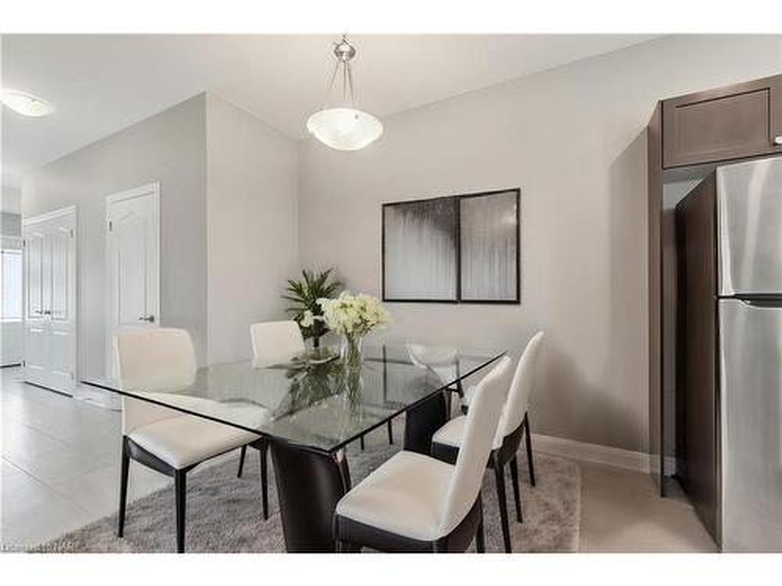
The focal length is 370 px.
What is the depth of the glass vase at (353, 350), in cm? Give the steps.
Edge pixels: (352, 334), (352, 372)
Real size ≈ 20.8 cm
Size in the image = 372 - 334 = 38 px
Depth = focal length × real size / size in the image = 370 × 20.8 / 38 = 202.5 cm
